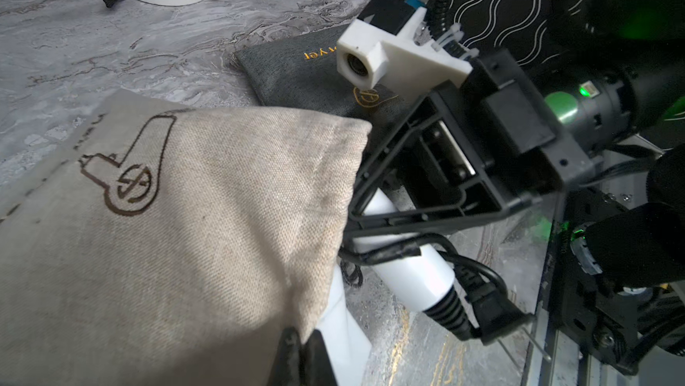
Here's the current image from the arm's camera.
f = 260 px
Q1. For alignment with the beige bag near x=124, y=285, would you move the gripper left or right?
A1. Left

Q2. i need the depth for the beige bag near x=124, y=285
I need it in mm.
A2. 118 mm

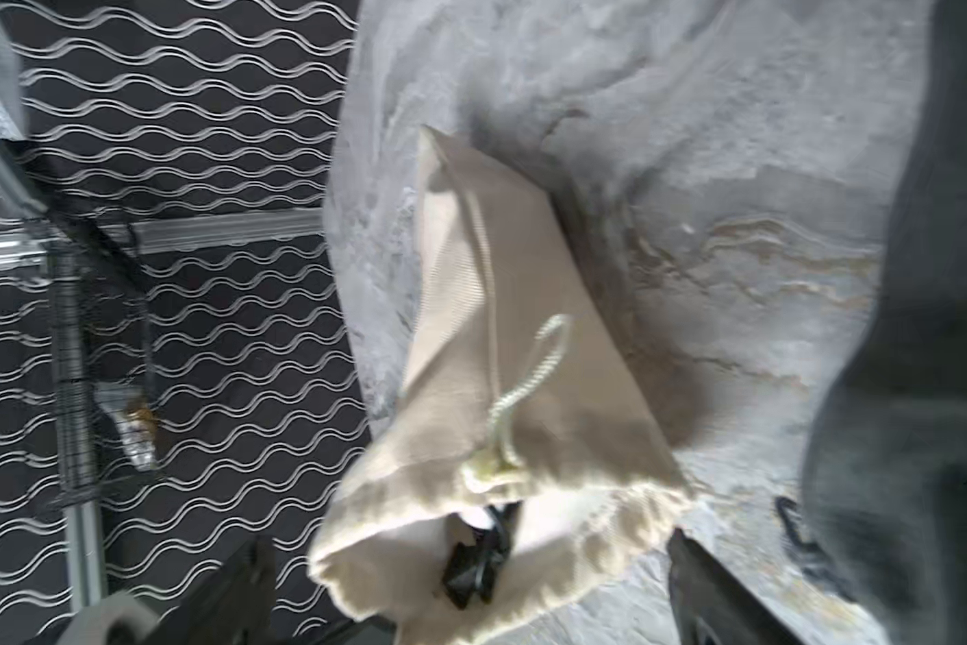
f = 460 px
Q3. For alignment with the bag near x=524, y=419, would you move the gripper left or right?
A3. Right

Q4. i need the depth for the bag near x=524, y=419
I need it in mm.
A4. 171 mm

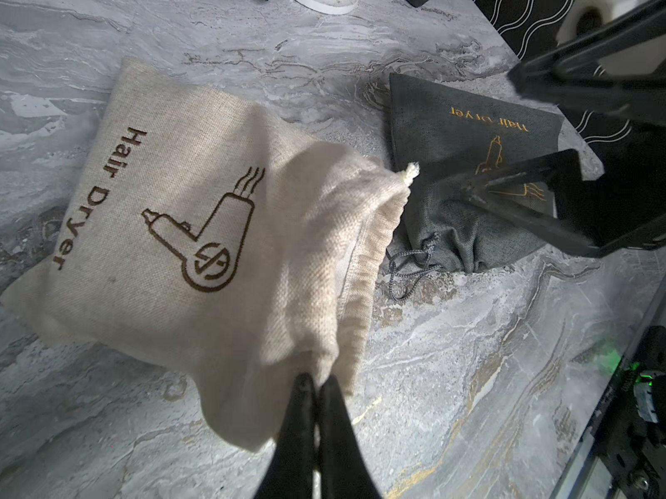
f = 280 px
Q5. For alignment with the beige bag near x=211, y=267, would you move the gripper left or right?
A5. Left

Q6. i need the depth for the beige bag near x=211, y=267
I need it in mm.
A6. 162 mm

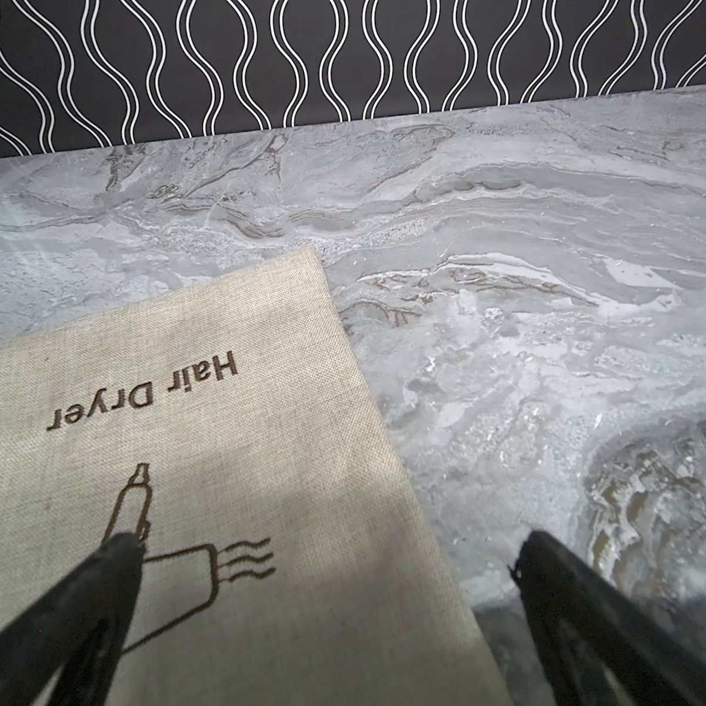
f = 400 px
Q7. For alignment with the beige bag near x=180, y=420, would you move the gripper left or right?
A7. Left

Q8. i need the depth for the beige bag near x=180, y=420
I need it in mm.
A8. 184 mm

